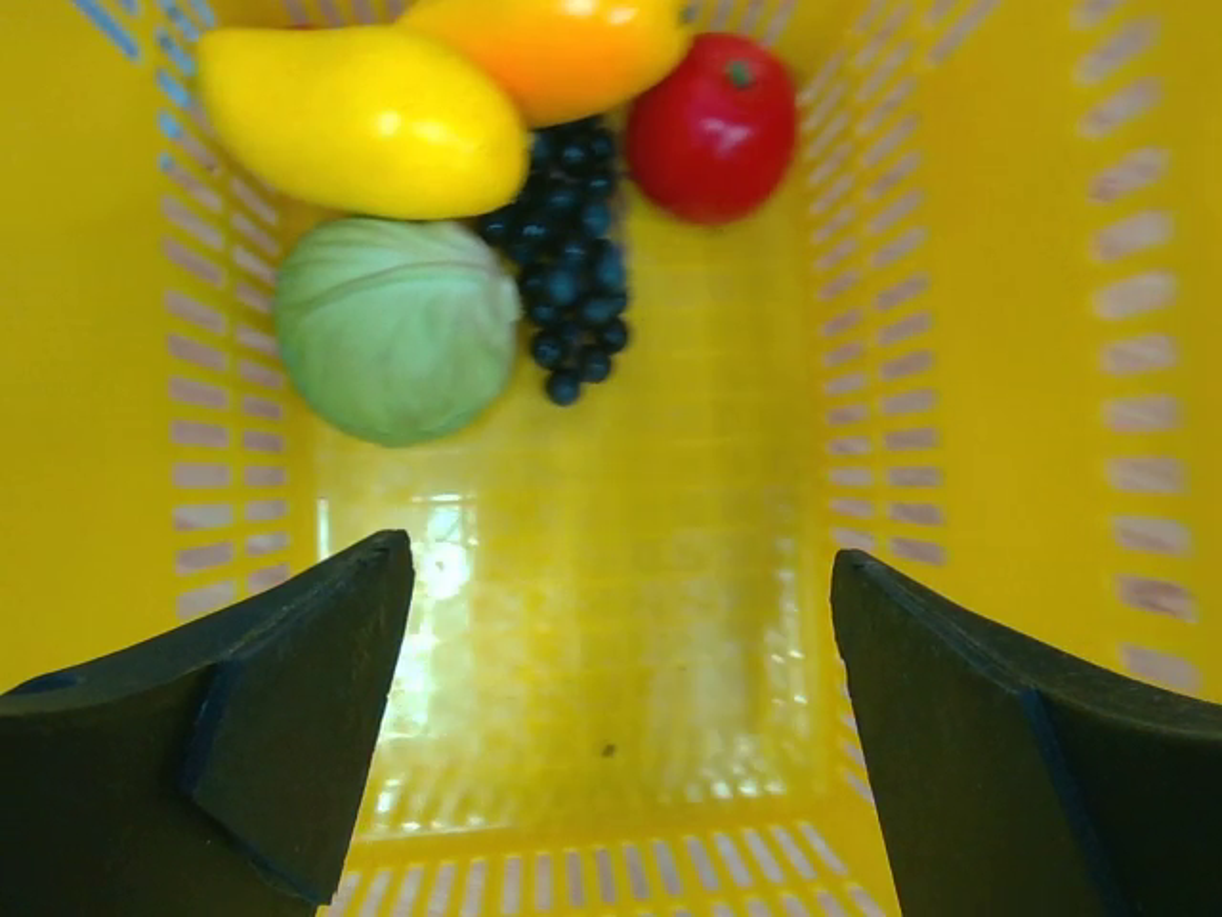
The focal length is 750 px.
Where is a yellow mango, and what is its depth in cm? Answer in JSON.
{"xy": [363, 119], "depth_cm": 26.3}
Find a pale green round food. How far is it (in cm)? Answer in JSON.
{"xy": [396, 314], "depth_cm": 28.4}
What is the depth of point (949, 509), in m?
0.274
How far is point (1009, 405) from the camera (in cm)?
24.1
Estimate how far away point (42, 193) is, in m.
0.203
